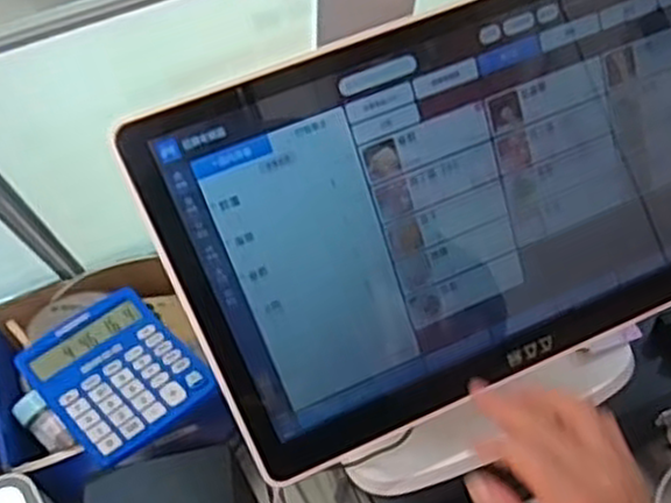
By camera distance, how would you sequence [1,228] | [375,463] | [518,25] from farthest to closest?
[1,228] > [375,463] > [518,25]

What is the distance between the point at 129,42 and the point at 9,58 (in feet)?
0.24

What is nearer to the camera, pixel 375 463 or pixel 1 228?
pixel 375 463

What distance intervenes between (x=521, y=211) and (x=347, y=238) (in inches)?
4.36

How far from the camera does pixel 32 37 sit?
541 mm

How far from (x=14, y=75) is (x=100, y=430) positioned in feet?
0.93

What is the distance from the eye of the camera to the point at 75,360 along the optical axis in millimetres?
741

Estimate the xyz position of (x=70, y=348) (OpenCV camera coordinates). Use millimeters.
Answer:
(-230, 87, 744)

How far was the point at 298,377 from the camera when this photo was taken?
1.607 feet

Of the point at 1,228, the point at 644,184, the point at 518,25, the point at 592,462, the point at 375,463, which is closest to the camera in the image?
the point at 592,462

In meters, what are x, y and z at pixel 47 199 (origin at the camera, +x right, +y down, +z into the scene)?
(-0.218, -0.037, 0.668)

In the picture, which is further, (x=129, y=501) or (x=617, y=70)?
(x=129, y=501)

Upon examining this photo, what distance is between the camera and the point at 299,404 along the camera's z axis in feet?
1.62

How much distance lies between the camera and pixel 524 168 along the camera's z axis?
1.616ft

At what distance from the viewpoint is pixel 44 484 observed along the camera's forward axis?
0.68m

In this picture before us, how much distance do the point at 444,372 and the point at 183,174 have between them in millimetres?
203

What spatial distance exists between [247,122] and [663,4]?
25.5cm

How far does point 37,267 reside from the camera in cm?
79.9

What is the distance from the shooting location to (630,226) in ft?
1.73

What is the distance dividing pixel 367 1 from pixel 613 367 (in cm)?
34.7

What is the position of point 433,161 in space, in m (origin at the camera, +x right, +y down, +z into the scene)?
(0.057, -0.051, 0.476)

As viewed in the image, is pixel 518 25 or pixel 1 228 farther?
pixel 1 228

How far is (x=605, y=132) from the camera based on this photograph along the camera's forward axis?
50.3cm
